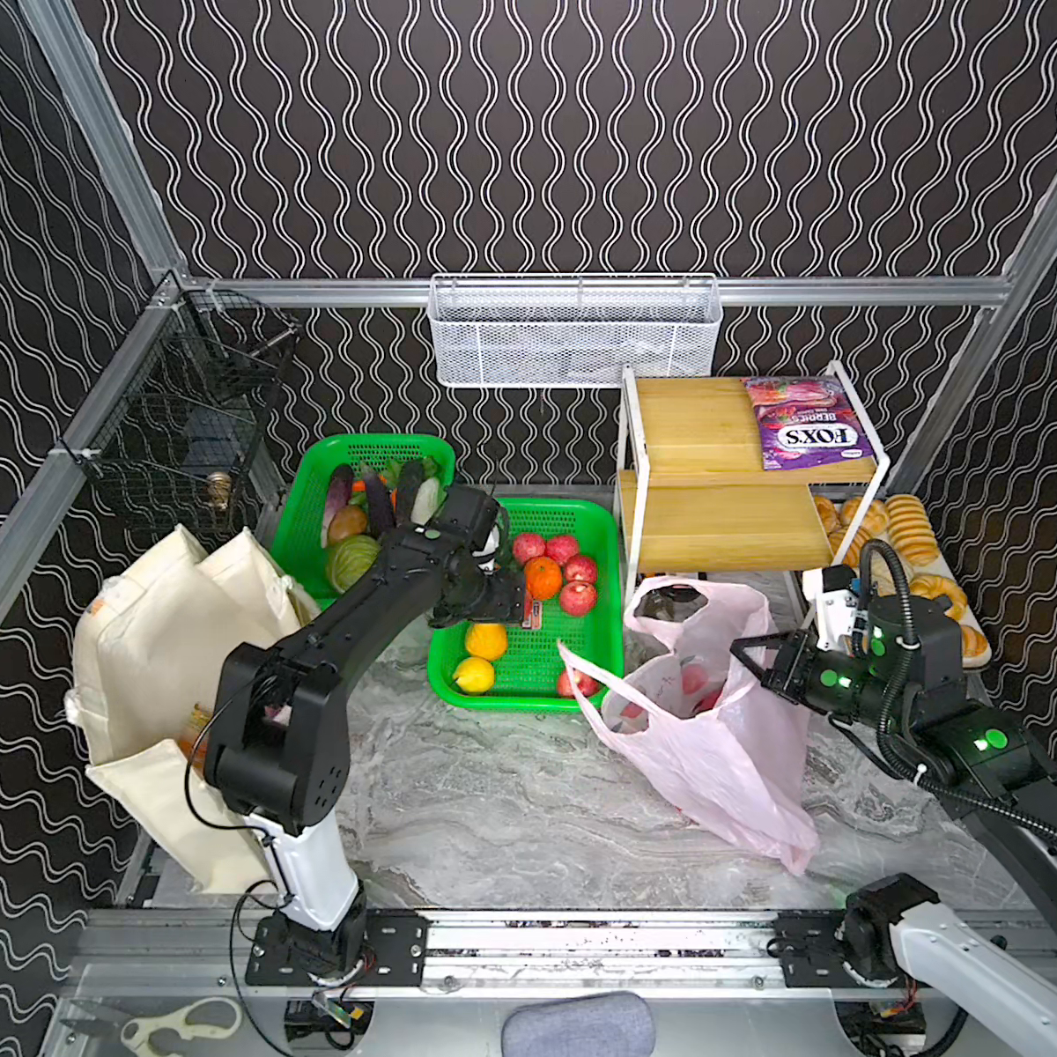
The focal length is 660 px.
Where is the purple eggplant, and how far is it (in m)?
(340, 491), 1.173 m
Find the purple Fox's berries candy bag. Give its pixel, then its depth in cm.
(803, 422), 79.8 cm
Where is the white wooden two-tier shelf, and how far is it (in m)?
(716, 477), 0.790 m
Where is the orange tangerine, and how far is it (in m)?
(544, 574), 1.030 m
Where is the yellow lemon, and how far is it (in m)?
(474, 674), 0.929 m
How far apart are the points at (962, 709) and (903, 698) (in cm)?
6.1
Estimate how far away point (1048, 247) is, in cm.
88.2
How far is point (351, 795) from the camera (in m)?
0.881
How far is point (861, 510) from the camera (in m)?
0.824
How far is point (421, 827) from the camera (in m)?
0.854
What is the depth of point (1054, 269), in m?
0.888
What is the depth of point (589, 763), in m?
0.907
